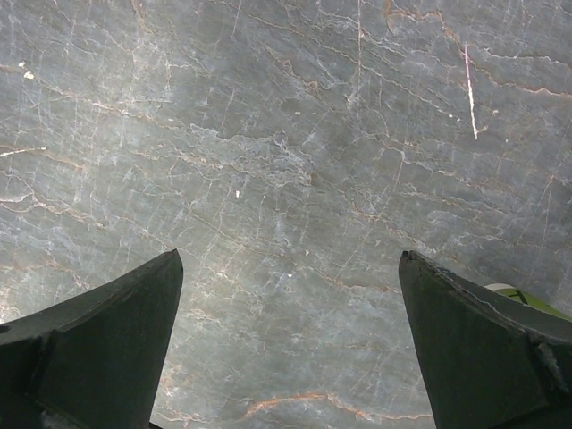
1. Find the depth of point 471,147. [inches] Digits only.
11.6
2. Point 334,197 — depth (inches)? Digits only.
11.8
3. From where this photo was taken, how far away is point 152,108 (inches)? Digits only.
10.8
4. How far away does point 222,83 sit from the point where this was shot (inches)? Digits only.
10.7
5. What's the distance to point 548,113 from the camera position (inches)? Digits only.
11.4
